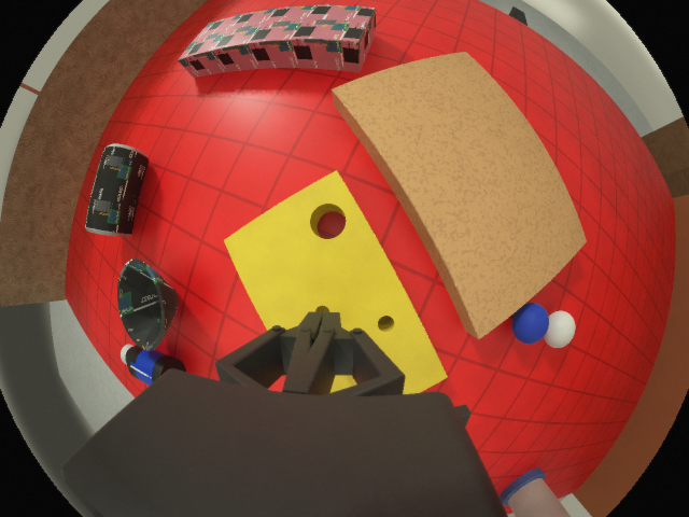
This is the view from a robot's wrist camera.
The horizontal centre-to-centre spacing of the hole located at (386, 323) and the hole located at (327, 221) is 3.5 in.
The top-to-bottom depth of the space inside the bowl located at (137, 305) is 1.9 in.
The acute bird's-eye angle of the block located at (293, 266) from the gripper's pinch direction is 61 deg.
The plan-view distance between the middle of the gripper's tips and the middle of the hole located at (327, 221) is 2.9 in.
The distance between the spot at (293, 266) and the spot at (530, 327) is 8.3 in.
